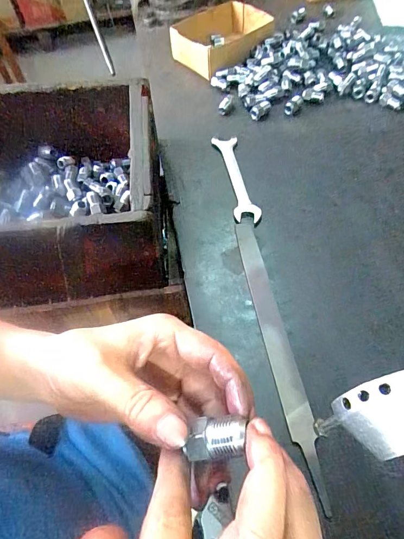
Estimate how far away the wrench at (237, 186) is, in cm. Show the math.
Edge pixels: (228, 139), (254, 225)
Physical span across the view ≈ 12.3 cm
Span in the image = √((254 - 228)² + (225 - 139)²) = 90 px
Focal length ≈ 360 px
Depth = focal length · physical span / span in the image = 360 · 12.3 / 90 = 49.2 cm
